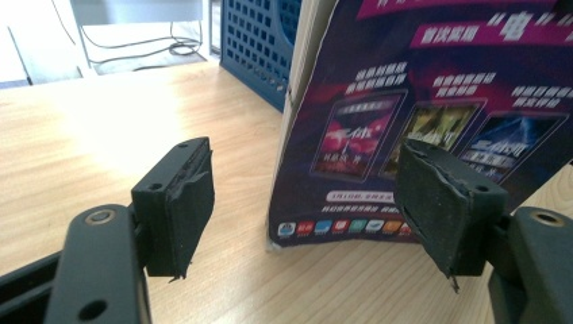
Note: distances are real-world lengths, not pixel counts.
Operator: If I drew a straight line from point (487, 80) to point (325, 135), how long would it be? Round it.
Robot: 9 centimeters
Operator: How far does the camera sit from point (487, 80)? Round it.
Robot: 15 centimeters
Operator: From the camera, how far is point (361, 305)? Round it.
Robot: 20 centimeters
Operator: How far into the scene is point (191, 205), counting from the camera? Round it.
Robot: 8 centimeters
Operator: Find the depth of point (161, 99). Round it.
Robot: 37 centimeters
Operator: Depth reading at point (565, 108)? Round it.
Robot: 16 centimeters
